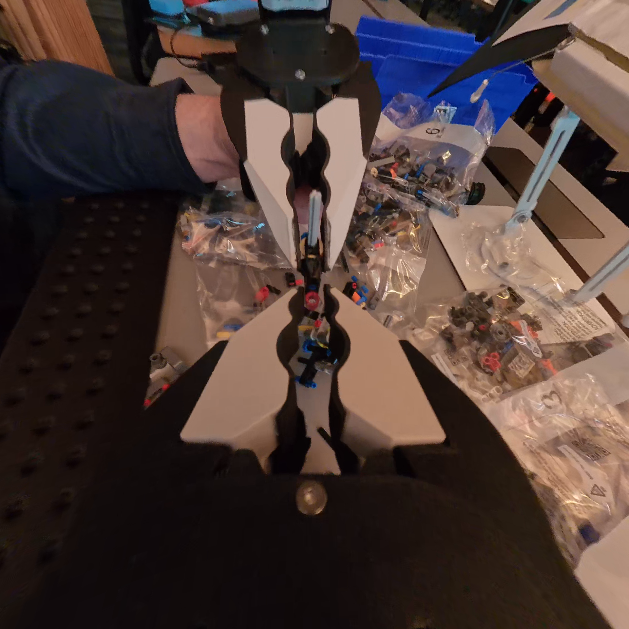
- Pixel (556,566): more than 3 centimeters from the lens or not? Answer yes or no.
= Yes.
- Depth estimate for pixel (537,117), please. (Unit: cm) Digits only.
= 195
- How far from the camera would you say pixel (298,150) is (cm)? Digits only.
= 18
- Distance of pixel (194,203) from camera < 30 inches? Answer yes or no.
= Yes.
